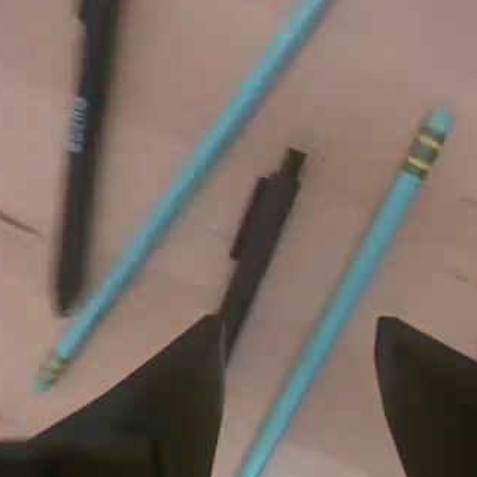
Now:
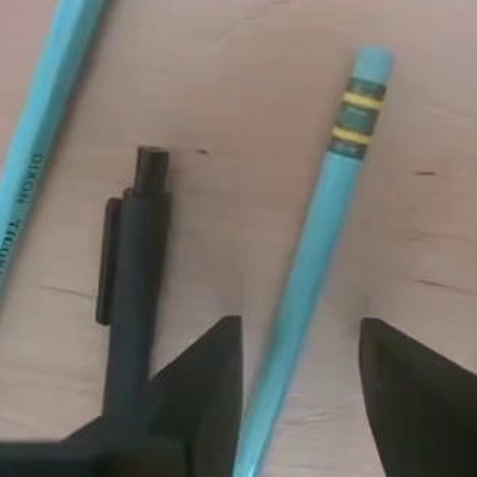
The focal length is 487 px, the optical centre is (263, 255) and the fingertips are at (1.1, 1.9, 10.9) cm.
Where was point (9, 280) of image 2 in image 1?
[177, 221]
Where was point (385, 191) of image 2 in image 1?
[434, 205]
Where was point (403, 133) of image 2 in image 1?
[454, 171]
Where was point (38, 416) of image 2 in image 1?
[165, 315]
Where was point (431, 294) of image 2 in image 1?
[457, 283]
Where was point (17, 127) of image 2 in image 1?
[216, 119]
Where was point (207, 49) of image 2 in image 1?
[343, 93]
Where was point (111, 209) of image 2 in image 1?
[258, 184]
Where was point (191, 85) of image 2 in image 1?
[328, 114]
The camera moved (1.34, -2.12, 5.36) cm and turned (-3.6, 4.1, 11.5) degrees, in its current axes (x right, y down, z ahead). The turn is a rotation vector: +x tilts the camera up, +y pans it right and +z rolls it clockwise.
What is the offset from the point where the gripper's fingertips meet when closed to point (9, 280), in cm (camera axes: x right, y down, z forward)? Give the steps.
Same point in image 1: (177, 221)
Lens distortion: small
Corrected for the turn = (177, 221) rotated by (3.6, -4.1, -11.5) degrees = (132, 211)
Parallax in x = 132 − 9 = 123 px
Pixels from centre = 132 − 263 = -131 px
Depth = (focal length × move right − pixels from centre × move ahead) / parallax = (487 × 1.34 − (-131) × 5.36) / 123 = (652.58 − (-702.16)) / 123 = 1354.74 / 123 = 11.0 cm
Right of the camera = (x − centre x) × depth / focal length = (9 − 263) × 11.0 / 487 = -5.7 cm
Down from the camera = (y − centre y) × depth / focal length = (280 − 255) × 11.0 / 487 = 0.6 cm
From the fingertips = (right, down, depth) − fingertips = (-5.7, 0.6, 11.0) − (1.1, 1.9, 10.9) = (-6.8, -1.3, 0.1) cm
Between the fingers? no
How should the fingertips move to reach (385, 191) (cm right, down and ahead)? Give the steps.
Same point in image 1: (434, 205)
Lens distortion: small
Corrected for the turn = (434, 205) rotated by (3.6, -4.1, -11.5) degrees = (381, 146)
Parallax in y = 146 − 191 = -45 px
Pixels from centre = 146 − 255 = -109 px
Depth = (focal length × move down − pixels from centre × move ahead) / parallax = (487 × (-2.12) − (-109) × 5.36) / (-45) = (-1032.44 − (-584.24)) / (-45) = -448.2 / (-45) = 10.0 cm
Right of the camera = (x − centre x) × depth / focal length = (385 − 263) × 10.0 / 487 = 2.5 cm
Down from the camera = (y − centre y) × depth / focal length = (191 − 255) × 10.0 / 487 = -1.3 cm
From the fingertips = (right, down, depth) − fingertips = (2.5, -1.3, 10.0) − (1.1, 1.9, 10.9) = (1.4, -3.2, -0.9) cm
Between the fingers? no
